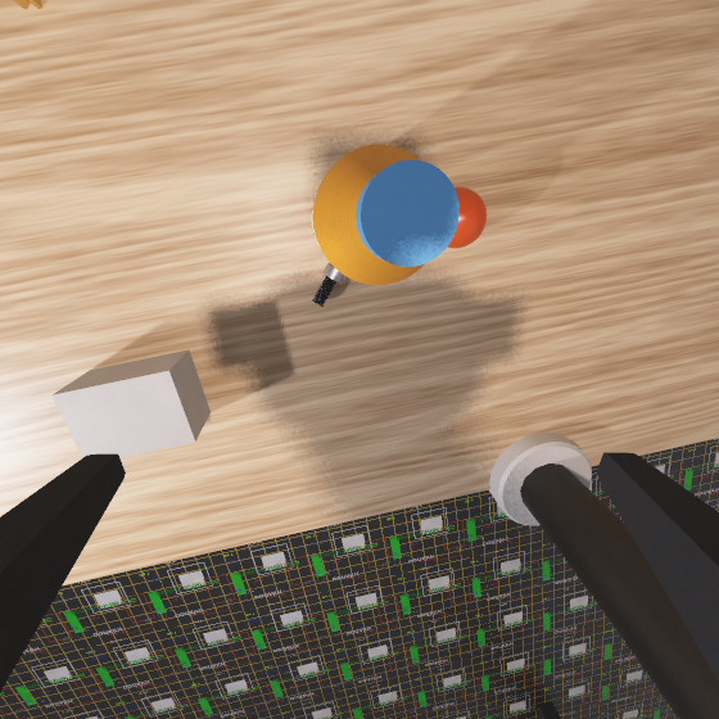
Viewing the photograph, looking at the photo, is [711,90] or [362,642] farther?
[362,642]

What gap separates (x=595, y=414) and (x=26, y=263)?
0.47 metres

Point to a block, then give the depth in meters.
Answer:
[135, 406], 0.261 meters

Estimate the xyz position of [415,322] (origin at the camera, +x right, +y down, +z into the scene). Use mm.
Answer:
(44, -29, 315)

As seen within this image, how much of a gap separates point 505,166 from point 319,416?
237mm

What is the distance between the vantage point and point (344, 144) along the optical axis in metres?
0.27

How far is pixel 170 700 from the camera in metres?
1.30

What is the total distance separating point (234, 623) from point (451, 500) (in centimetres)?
77.2

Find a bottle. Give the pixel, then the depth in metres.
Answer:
(389, 215), 0.117 metres

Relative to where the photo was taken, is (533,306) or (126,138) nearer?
(126,138)

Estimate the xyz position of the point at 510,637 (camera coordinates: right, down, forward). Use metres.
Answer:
(0.533, 0.981, 1.400)

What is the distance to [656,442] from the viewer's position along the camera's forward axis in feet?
1.26

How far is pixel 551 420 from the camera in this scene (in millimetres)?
360

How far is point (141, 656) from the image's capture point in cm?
122.4

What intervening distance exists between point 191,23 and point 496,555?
1.43m

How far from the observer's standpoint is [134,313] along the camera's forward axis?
0.941 ft

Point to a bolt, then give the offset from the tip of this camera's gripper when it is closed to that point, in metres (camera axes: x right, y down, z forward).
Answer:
[328, 284], offset (-0.023, -0.075, 0.206)

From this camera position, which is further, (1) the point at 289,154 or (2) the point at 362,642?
(2) the point at 362,642

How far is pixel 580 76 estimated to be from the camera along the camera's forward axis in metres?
0.27

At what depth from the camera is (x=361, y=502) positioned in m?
0.36

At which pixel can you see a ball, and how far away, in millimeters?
(469,217), 255 millimeters
